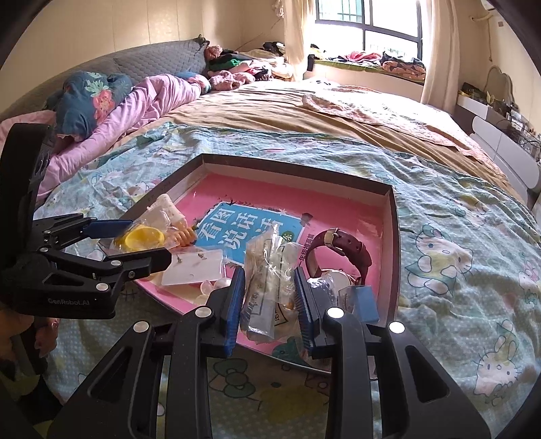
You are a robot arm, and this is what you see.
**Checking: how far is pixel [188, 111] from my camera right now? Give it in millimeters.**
Depth: 808 mm.

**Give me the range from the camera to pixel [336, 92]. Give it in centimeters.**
Roughly 98.8 cm from the viewpoint.

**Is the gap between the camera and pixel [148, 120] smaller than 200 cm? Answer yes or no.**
Yes

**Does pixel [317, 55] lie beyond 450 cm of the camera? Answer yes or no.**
No

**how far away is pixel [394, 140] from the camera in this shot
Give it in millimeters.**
433 mm from the camera.

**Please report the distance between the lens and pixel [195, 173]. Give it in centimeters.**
It's roughly 32.4 cm from the lens.

